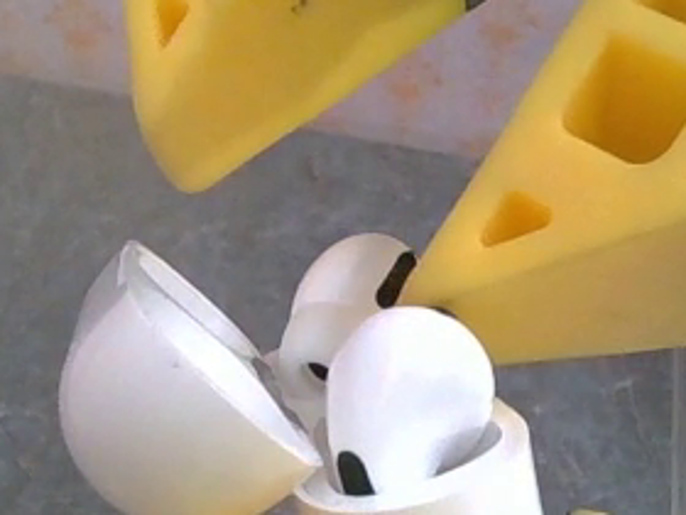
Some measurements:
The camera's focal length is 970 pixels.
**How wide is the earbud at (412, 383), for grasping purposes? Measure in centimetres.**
1.4

